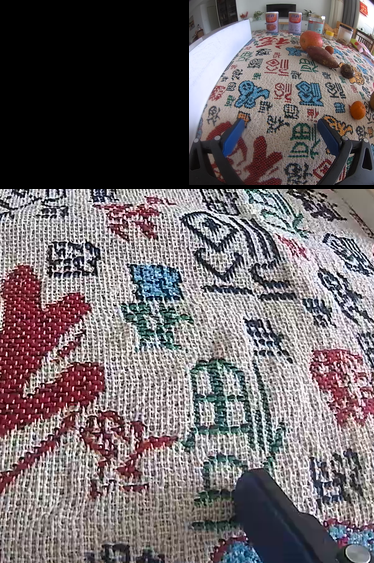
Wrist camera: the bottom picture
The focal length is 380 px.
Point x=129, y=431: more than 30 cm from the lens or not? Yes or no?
No.
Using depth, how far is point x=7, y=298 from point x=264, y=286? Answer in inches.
Approximately 5 in.
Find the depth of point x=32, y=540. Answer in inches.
Approximately 4 in.
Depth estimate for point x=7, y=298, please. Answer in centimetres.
Approximately 14 cm.
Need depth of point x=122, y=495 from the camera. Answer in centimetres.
Approximately 11 cm.
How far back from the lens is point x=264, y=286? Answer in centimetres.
Approximately 18 cm.
